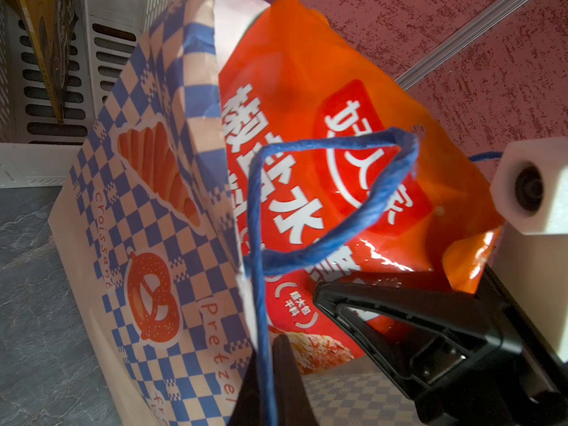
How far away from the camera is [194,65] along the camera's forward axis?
3.40 inches

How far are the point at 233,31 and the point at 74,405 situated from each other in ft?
1.174

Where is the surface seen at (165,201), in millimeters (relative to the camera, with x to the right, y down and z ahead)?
(-65, -6, 128)

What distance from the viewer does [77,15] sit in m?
0.335

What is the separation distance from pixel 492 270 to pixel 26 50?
1.722 feet

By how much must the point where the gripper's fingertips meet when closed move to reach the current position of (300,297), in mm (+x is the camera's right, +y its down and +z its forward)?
(14, -1, 53)

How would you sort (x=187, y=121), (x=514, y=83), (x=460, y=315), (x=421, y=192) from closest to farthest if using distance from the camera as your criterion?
1. (x=187, y=121)
2. (x=460, y=315)
3. (x=421, y=192)
4. (x=514, y=83)

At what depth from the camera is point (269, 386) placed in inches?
2.56

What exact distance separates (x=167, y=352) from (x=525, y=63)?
33.76 inches

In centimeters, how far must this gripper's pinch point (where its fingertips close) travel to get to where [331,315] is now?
5.3

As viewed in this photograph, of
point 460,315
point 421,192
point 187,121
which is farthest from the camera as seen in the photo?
point 421,192

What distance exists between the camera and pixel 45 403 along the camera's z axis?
0.229 m

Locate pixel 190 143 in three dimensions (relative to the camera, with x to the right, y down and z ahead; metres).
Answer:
(-0.034, -0.024, 0.086)

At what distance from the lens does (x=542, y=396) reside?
10.2 centimetres

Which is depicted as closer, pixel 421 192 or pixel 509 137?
pixel 421 192

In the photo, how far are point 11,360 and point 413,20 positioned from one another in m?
0.855

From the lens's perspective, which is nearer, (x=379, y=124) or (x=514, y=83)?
(x=379, y=124)

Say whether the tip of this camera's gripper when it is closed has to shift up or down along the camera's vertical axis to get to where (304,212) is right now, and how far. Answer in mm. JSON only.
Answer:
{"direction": "up", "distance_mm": 50}

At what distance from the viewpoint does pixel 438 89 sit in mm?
707

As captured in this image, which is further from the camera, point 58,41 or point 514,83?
point 514,83

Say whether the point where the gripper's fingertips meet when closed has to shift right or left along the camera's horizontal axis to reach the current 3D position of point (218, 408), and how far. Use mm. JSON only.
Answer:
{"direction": "left", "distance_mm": 33}

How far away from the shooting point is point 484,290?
133mm

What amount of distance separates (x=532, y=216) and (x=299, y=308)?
0.116m

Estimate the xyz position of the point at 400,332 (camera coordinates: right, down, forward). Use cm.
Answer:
(6.8, 6.5, 14.4)

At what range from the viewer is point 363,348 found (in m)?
0.140

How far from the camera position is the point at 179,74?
87mm

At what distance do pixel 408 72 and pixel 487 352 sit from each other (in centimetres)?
82.1
